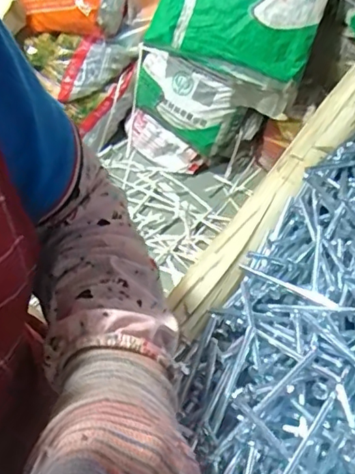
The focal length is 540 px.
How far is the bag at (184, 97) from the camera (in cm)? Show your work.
Edge pixels: (137, 78), (237, 129)
Actual size ≈ 28.3 cm
Size in pixels = √((237 - 137)² + (129 - 78)²) = 112 px
Depth = focal length · actual size / size in pixels = 540 · 28.3 / 112 = 136.4 cm
